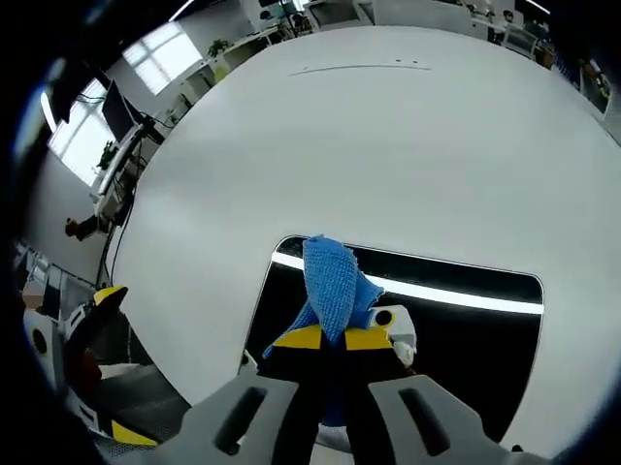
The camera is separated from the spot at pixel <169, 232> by 0.244 meters.
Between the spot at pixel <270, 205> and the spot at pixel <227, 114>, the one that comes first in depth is the spot at pixel <270, 205>.
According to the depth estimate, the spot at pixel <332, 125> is 0.223 meters from the camera.
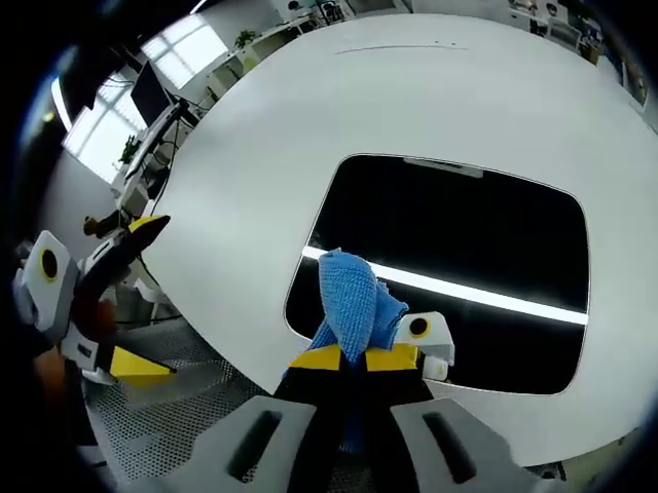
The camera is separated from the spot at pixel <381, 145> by 0.188 meters.
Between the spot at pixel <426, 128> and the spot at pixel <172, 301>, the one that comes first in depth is the spot at pixel <426, 128>.
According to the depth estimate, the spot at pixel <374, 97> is 0.223 meters from the camera.
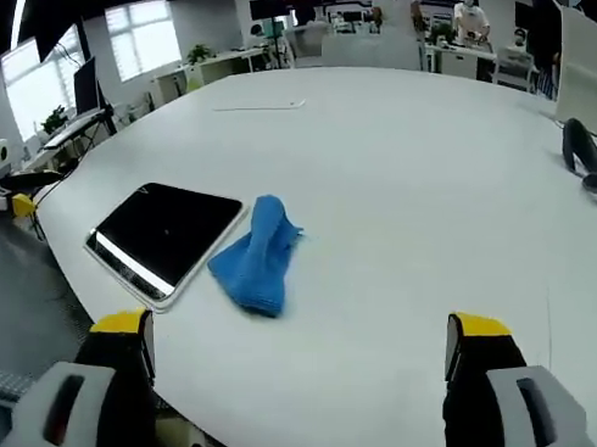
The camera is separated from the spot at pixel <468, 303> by 0.171 meters.
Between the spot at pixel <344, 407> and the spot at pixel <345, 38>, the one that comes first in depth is the spot at pixel <344, 407>.
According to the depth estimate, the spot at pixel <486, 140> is 0.359 meters from the camera.
